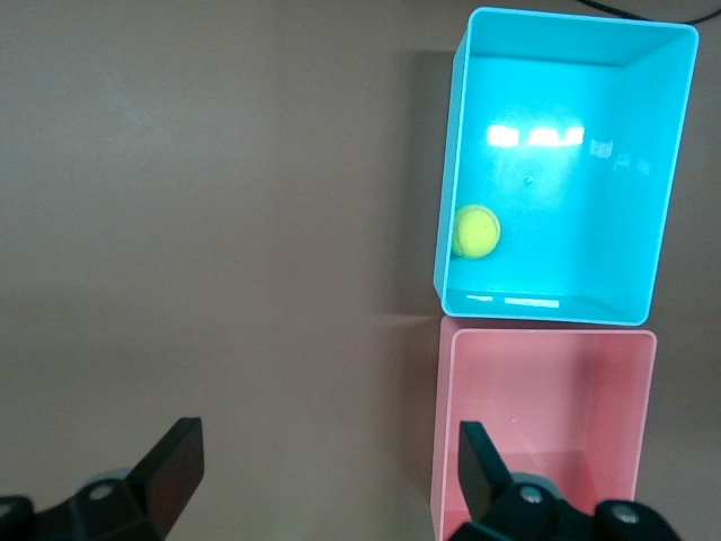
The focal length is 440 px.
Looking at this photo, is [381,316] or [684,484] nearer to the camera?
[381,316]

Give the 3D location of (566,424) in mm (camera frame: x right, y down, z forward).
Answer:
(287, 215, 613)

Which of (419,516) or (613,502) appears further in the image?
(419,516)

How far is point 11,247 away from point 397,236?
490mm

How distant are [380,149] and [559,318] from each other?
294 millimetres

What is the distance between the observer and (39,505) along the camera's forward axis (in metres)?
0.60

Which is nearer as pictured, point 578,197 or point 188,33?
point 188,33

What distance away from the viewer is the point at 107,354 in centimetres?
57.4

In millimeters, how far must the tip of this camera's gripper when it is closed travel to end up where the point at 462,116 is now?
391

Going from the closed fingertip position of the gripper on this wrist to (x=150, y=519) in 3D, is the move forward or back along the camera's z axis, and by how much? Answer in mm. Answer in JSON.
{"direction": "back", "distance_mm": 52}

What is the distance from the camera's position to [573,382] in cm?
60.4

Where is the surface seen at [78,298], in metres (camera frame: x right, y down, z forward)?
(-0.370, 0.034, 0.561)

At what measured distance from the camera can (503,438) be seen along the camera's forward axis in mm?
613

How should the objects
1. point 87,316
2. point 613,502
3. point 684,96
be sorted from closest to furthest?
point 613,502 < point 684,96 < point 87,316

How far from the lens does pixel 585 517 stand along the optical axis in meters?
0.10

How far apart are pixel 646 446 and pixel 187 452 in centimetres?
69.9

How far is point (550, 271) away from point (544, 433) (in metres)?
0.23

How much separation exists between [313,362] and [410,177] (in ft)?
0.90

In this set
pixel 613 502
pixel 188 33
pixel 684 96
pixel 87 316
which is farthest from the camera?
pixel 87 316

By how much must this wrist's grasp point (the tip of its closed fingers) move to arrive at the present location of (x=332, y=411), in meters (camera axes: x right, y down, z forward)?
(-0.031, 0.132, 0.433)

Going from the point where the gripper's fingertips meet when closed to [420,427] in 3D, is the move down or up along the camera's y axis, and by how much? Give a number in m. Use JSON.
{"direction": "down", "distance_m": 0.157}

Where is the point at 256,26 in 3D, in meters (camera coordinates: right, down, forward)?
(-0.129, -0.296, 0.520)

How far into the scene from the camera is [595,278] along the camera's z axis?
577mm

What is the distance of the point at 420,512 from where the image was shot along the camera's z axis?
626 mm

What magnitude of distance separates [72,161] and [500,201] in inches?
21.31

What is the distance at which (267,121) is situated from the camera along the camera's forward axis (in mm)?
537

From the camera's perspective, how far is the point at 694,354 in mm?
604
